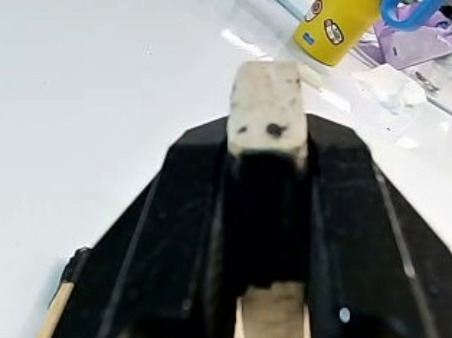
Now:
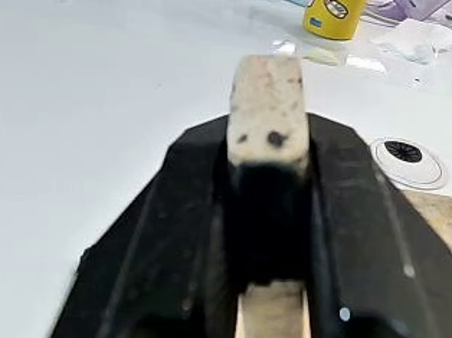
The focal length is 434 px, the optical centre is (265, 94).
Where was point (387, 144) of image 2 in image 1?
hidden
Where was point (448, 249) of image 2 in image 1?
on the gripper
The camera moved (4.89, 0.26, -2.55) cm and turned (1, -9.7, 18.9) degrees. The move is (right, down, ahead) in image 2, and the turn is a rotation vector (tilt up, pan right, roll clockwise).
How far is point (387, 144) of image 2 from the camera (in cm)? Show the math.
In image 1: hidden, so can't triangulate
Depth by eye ≈ 32.7 cm
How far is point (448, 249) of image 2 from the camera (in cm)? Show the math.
In image 1: it moves with the camera, so can't triangulate
Depth by eye ≈ 5.9 cm
